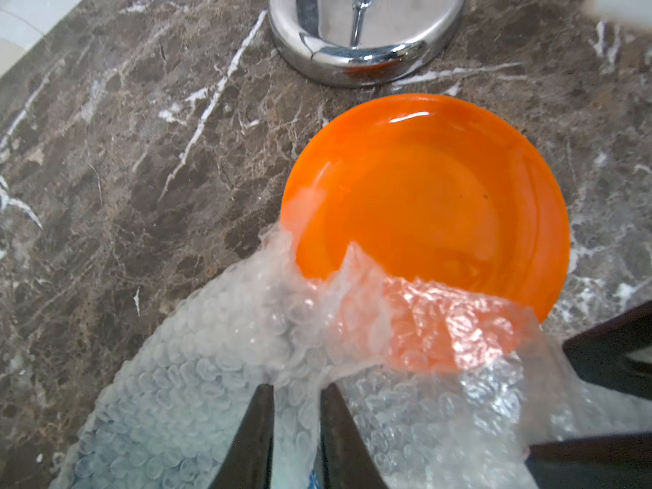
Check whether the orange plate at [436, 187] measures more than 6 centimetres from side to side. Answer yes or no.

yes

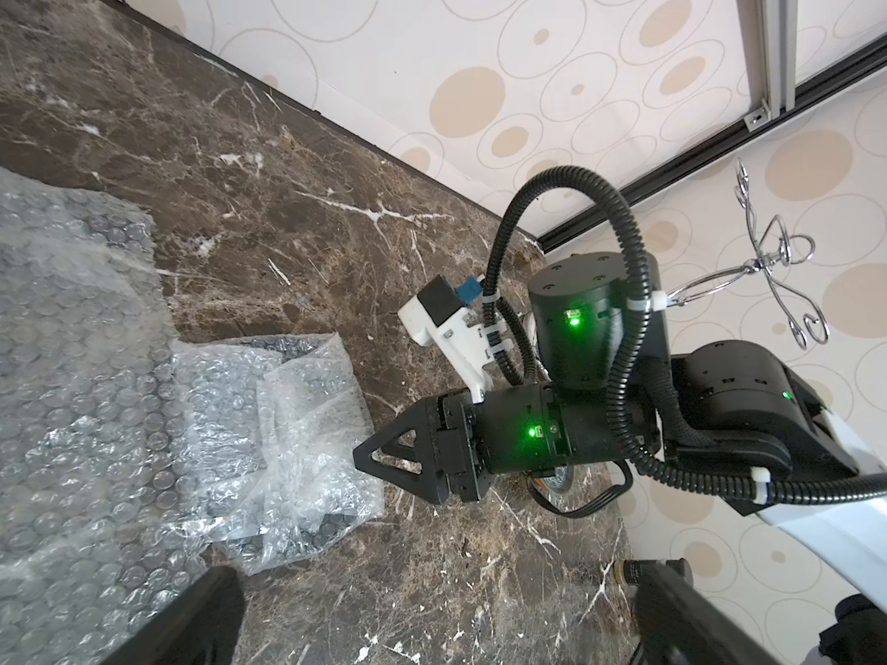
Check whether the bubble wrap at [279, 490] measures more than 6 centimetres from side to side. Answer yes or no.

yes

